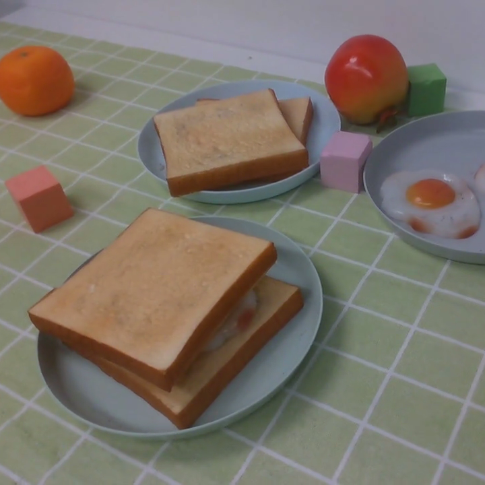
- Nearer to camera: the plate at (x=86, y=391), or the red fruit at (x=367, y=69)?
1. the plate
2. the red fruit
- 1. the plate
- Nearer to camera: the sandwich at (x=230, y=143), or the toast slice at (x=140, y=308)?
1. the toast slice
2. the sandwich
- 1. the toast slice
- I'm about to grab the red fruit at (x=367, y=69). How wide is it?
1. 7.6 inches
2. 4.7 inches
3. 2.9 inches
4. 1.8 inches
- 3. 2.9 inches
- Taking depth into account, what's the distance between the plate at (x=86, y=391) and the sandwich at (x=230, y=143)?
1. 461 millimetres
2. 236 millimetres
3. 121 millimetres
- 2. 236 millimetres
